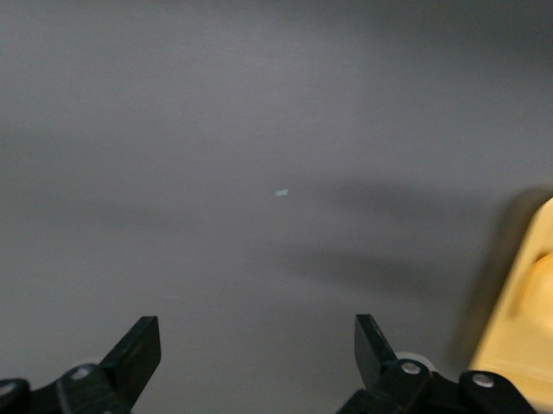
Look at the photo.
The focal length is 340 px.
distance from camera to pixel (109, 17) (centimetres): 37.5
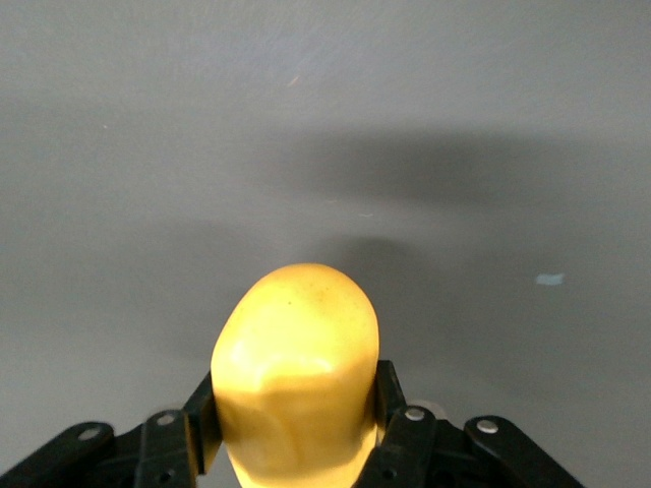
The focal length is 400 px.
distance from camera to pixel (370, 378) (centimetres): 13.2
